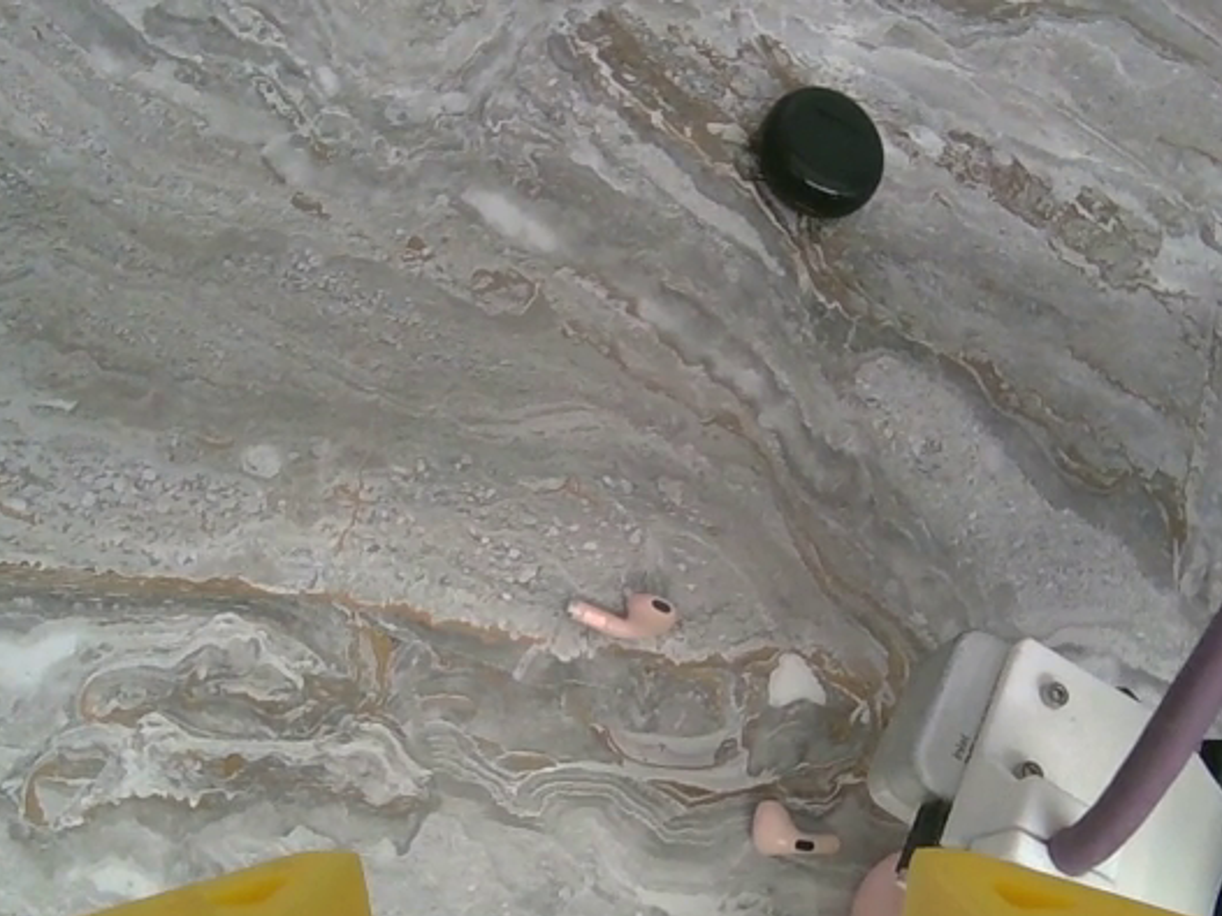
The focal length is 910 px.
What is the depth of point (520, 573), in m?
0.277
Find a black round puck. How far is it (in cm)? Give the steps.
Pixel: (822, 149)
Edge pixels: (773, 105), (868, 200)
Apparent span = sqrt((868 - 773)**2 + (200 - 105)**2) = 134 px
Physical span ~ 4.9 cm
Depth = focal length * physical span / apparent span = 910 * 4.9 / 134 = 33.3 cm
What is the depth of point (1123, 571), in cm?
36.4
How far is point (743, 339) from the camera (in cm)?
32.2
